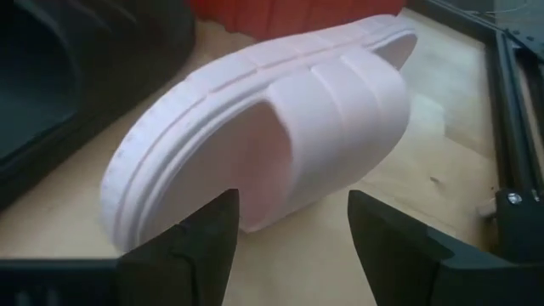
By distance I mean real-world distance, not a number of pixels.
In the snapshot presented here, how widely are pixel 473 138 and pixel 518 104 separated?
0.080 m

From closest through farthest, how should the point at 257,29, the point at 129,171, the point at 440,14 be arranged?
the point at 129,171 < the point at 257,29 < the point at 440,14

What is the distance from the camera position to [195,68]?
24.3cm

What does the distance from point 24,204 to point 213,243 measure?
0.498 feet

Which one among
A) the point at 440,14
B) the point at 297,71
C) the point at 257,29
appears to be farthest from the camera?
the point at 440,14

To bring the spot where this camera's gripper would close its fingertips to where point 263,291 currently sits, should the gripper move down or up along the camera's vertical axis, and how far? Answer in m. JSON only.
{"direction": "down", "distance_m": 0.061}

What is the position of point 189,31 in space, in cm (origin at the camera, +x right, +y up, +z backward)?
(-7.3, 10.9, -24.4)

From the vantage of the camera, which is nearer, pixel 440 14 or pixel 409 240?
pixel 409 240

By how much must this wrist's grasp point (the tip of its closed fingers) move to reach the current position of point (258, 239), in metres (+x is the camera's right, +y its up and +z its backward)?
(-0.019, -0.036, -0.064)

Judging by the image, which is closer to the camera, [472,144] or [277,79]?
[277,79]

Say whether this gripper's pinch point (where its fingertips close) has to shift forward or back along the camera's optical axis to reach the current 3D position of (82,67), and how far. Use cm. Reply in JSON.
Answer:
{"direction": "forward", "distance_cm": 4.4}

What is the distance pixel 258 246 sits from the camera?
0.561 ft

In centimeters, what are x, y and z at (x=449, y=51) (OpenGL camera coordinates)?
(24.1, 13.8, -37.0)

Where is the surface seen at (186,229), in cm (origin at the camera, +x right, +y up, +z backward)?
(-2.1, -1.9, -6.7)

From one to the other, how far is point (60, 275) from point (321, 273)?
16.0 cm

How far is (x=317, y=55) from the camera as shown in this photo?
0.121 meters

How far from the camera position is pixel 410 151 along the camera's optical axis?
248mm

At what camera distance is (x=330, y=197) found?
0.664 feet

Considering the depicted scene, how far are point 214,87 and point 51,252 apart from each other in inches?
5.22

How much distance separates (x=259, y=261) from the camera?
16.6cm

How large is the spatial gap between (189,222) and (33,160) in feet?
0.436

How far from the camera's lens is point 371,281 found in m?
0.085

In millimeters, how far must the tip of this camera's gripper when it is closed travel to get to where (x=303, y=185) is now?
6

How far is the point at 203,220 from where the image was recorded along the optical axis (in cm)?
7.2

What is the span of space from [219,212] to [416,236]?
51mm

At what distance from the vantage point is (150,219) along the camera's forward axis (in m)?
0.092

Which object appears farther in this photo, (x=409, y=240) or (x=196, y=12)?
(x=196, y=12)
